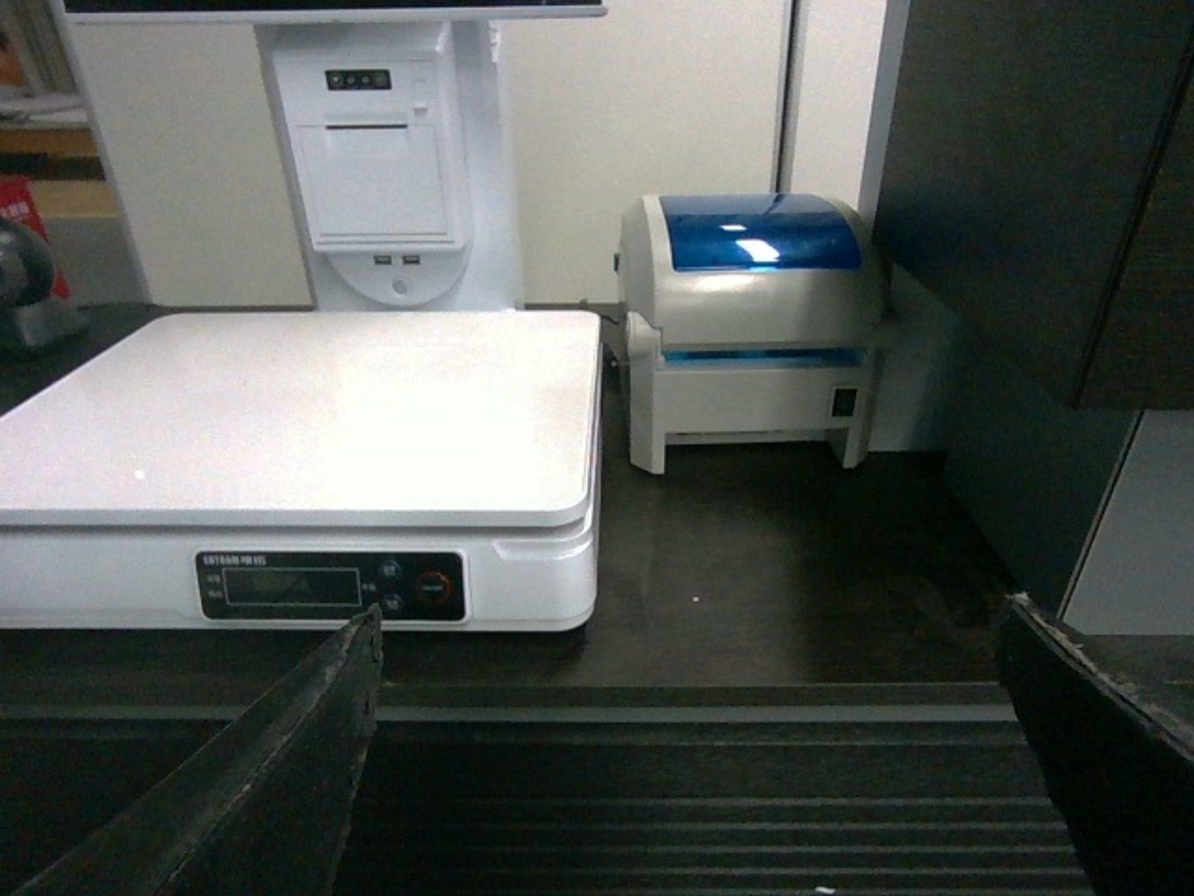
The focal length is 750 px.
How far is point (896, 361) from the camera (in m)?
0.524
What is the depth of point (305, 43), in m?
0.541
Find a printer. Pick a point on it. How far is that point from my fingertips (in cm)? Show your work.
Where the fingertips would meet: at (677, 633), depth ~ 10.1 cm
Printer: at (752, 294), depth ~ 48.6 cm
Forward = object depth - fingertip depth = 48.6 - 10.1 = 38.5 cm
Right of the fingertips ~ 8.3 cm
Down from the fingertips ~ -13.2 cm
Straight-line distance = sqrt(forward**2 + right**2 + down**2) = sqrt(38.5**2 + 8.3**2 + (-13.2)**2) = 41.5 cm
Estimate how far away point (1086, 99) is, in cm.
26.9
